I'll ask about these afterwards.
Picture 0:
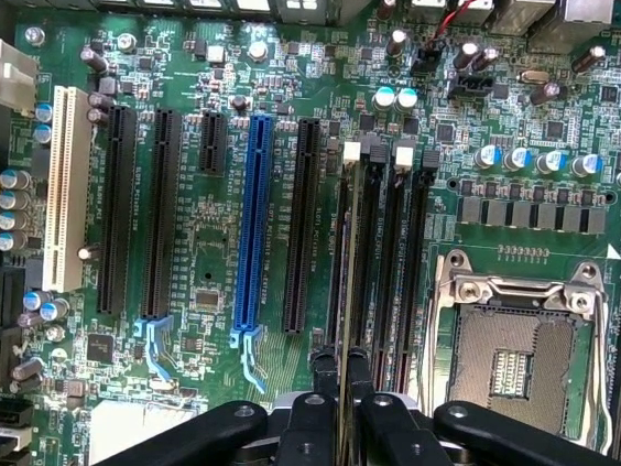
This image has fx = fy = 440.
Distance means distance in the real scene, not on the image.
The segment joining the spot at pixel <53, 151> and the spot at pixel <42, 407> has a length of 0.118 m.
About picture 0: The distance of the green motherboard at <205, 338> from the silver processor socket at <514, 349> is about 0.136 m.
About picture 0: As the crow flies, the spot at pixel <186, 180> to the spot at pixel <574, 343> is 0.184 m.
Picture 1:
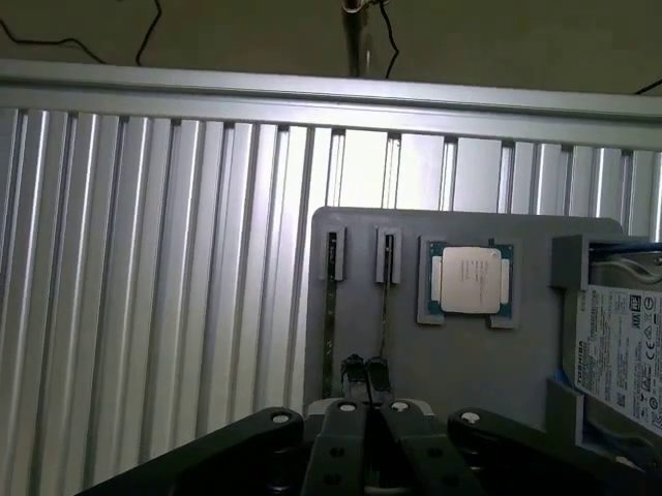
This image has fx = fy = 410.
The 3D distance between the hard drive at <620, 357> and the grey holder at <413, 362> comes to 0.115 m.
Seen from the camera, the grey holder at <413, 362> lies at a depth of 0.269 m.
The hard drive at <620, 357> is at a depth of 0.199 m.
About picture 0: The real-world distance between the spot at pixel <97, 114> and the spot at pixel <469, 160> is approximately 0.160 m.
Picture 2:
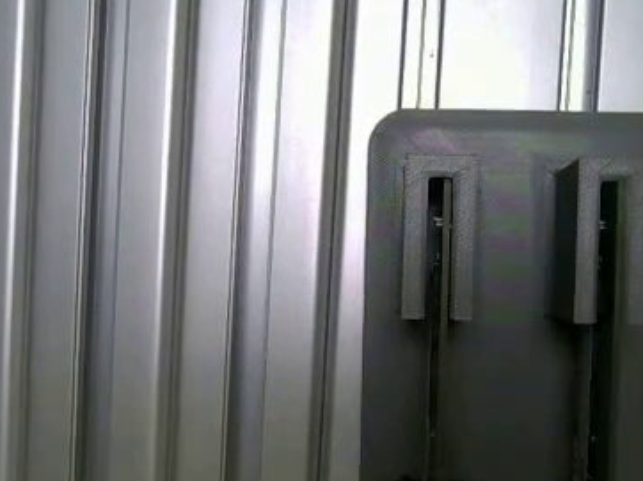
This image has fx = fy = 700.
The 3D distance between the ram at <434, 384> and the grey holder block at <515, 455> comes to 0.027 m.
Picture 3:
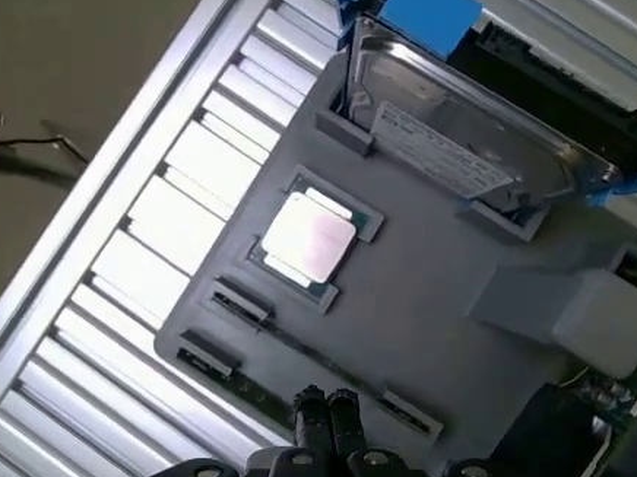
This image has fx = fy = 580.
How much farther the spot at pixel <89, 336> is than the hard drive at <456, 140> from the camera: 0.108 m.
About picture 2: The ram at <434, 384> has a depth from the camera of 0.156 m.
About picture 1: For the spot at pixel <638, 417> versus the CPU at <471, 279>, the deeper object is the CPU at <471, 279>.
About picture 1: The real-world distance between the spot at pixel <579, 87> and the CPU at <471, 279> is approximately 1.118 m.
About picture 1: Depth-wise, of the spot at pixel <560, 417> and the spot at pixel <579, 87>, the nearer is the spot at pixel <560, 417>.
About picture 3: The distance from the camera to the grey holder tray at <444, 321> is 0.323 m.
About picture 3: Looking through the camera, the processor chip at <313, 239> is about 0.312 m away.
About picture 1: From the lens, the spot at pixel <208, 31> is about 1.204 m away.
